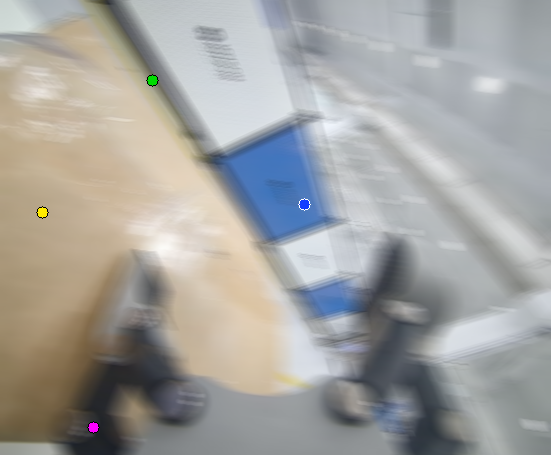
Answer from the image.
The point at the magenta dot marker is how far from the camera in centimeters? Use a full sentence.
The point at the magenta dot marker appears at a camera distance of 6 cm.

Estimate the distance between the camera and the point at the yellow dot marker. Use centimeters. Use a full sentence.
The photo places the point at the yellow dot marker at a depth of 10 cm.

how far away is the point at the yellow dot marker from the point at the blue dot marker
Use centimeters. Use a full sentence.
The point at the blue dot marker and the point at the yellow dot marker sit about 310 cm from each other.

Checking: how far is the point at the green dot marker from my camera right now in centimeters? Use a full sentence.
The point at the green dot marker has a depth from the camera of 198 cm.

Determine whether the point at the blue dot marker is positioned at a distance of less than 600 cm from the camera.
yes

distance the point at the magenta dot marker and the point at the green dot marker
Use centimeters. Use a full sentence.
The point at the magenta dot marker and the point at the green dot marker sit about 251 cm from each other.

